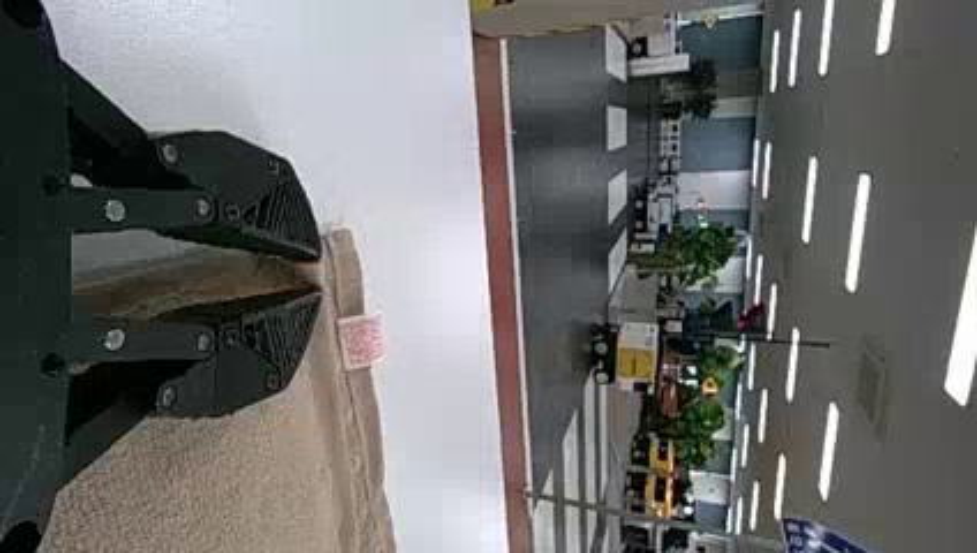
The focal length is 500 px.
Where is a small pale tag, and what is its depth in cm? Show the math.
Position in the image: (360, 328)
Opposite edges: (359, 316), (364, 366)
Span in the image = √((364 - 359)² + (366 - 316)²) = 50 px
True span ≈ 2.6 cm
Depth = focal length × true span / span in the image = 500 × 2.6 / 50 = 26.0 cm
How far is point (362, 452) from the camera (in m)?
0.259
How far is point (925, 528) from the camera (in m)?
3.679
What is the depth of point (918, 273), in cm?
391.6
